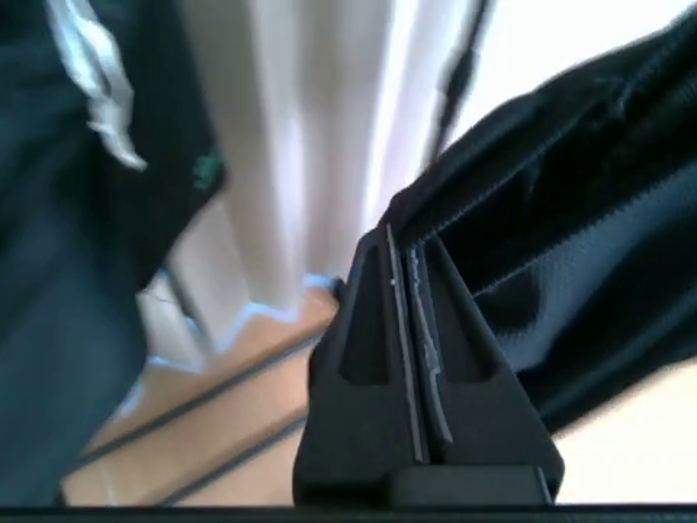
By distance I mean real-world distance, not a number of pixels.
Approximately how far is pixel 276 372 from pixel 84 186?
2.918 feet

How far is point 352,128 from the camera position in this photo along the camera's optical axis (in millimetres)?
787

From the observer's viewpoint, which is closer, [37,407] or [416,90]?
[37,407]

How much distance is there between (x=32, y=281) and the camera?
330 millimetres

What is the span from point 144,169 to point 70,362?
172 mm

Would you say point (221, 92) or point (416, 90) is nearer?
point (221, 92)

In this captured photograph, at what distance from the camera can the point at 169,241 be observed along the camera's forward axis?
0.523 metres

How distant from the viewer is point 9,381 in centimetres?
33.3

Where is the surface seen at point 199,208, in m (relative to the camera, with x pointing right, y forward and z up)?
(-0.178, 0.569, 0.064)

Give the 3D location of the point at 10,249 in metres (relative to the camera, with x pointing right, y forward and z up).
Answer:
(-0.213, 0.300, 0.008)

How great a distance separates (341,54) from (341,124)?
0.439 ft

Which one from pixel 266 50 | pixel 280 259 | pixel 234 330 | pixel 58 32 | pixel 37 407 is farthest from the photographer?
pixel 234 330

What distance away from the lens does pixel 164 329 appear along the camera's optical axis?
0.996 meters

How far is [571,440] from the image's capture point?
1149mm

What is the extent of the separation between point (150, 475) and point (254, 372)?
312 millimetres

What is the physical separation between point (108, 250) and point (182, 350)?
2.460ft

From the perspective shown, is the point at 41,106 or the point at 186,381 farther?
the point at 186,381

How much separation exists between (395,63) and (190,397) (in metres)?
0.881

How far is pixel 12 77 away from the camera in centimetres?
22.1

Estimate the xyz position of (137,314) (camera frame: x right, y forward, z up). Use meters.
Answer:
(-0.201, 0.453, -0.051)

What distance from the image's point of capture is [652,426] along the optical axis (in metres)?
1.182

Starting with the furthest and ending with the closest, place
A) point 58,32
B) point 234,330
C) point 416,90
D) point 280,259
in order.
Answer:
point 234,330, point 280,259, point 416,90, point 58,32

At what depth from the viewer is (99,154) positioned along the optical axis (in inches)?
13.52
